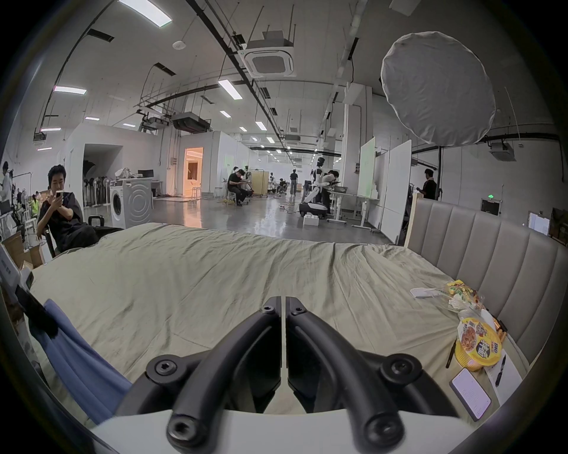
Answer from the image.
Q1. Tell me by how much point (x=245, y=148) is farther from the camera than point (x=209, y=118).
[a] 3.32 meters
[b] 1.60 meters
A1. b

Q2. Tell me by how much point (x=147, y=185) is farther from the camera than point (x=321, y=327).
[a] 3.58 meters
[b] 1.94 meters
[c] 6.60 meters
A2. b

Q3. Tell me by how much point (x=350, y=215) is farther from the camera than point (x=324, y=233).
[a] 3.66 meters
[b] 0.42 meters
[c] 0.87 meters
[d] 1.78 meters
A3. d

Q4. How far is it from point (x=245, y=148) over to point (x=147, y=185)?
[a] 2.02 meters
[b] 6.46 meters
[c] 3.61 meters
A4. b

